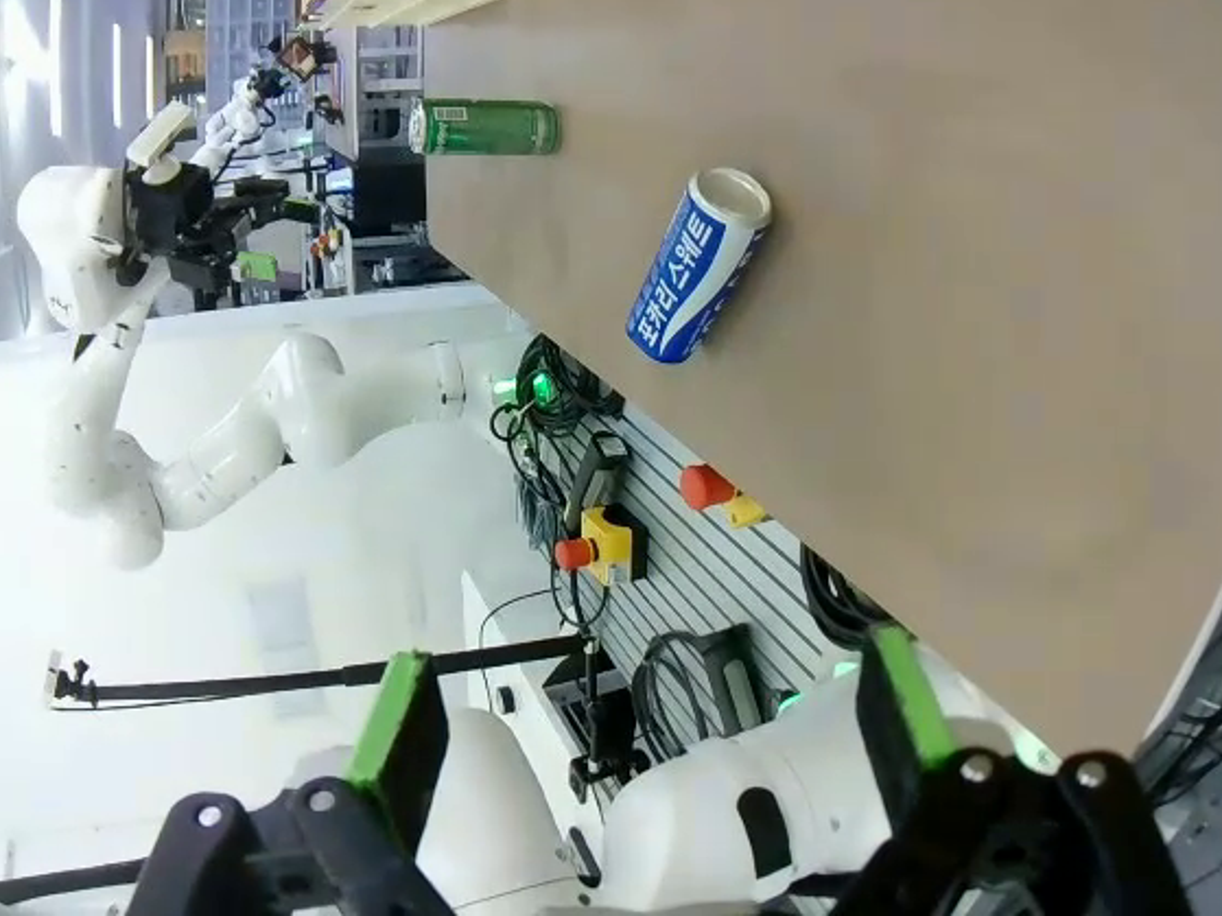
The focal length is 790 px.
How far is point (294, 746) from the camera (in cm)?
248.8
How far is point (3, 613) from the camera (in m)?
1.92
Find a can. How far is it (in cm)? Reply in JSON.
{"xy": [718, 226], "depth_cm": 43.3}
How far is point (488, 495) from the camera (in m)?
2.47
